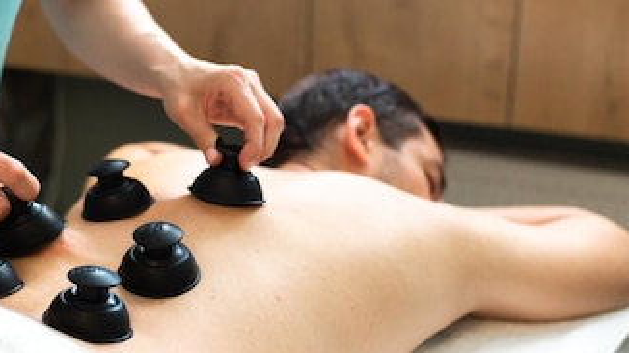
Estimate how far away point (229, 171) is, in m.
1.367
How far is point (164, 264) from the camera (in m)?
1.203
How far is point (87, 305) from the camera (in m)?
1.111
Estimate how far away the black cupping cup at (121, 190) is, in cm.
135.0
